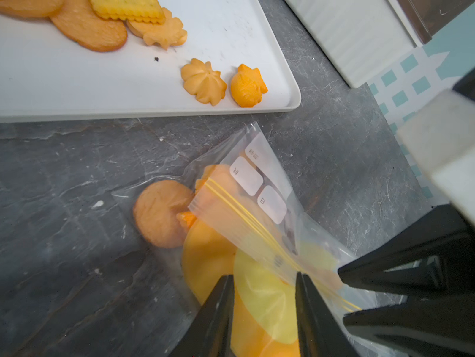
> To nudge the flower-shaped cookie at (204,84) with the gripper, which way should the gripper head, right or left, from the camera's view?
left
> For the quickest grab of the white tray at (41,78), should the gripper parked at the right or left edge of the picture be used?
left
